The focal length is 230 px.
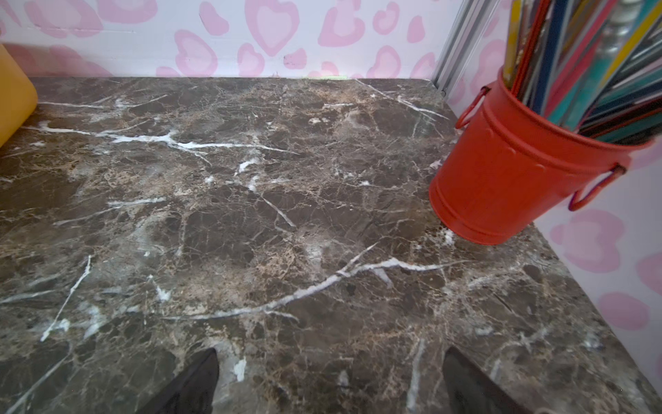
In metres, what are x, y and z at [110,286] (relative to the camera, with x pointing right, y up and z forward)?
(-0.161, -0.054, 0.171)

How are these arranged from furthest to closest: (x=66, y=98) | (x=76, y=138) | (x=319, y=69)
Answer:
(x=319, y=69) > (x=66, y=98) > (x=76, y=138)

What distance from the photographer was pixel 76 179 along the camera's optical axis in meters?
0.218

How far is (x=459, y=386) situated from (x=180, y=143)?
0.300 meters

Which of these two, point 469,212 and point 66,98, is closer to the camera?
point 469,212

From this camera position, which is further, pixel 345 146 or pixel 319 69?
pixel 319 69

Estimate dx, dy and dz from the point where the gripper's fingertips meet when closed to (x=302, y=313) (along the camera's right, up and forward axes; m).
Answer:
(-0.024, -0.023, 0.080)

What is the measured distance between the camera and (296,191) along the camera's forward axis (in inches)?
9.27

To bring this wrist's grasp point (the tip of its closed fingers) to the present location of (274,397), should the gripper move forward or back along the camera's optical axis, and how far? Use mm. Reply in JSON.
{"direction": "forward", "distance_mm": 52}

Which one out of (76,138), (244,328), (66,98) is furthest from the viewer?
(66,98)

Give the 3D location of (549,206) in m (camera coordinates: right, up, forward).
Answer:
(0.173, 0.001, 0.181)

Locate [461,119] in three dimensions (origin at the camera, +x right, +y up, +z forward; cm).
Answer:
(11.7, 7.2, 20.3)

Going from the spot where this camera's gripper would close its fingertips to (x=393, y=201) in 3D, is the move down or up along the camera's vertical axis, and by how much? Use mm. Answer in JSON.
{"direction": "up", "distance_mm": 57}

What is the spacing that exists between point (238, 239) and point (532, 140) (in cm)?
22.5

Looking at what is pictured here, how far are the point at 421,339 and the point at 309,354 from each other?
8.4 cm

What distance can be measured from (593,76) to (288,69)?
36.4 centimetres

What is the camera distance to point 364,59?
38.9cm

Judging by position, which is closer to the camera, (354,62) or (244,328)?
(244,328)

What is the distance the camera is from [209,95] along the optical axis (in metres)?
0.310

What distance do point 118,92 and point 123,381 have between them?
313 mm

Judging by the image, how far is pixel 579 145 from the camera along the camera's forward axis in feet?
0.445

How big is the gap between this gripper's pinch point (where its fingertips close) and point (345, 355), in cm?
8.2

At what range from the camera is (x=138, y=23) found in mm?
305

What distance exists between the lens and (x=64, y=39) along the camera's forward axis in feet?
0.996

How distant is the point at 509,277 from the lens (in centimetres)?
20.9

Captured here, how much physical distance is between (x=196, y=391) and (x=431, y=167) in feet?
0.918

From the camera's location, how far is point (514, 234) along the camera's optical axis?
0.219 m
